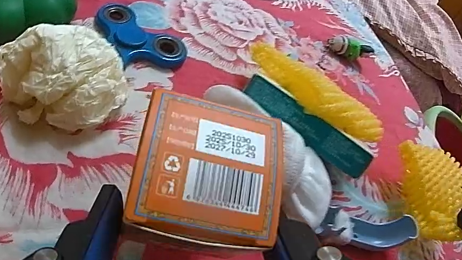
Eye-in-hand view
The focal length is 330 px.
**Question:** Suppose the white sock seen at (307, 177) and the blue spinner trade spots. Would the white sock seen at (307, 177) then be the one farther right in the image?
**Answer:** No

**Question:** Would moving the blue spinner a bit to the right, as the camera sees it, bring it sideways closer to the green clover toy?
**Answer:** No

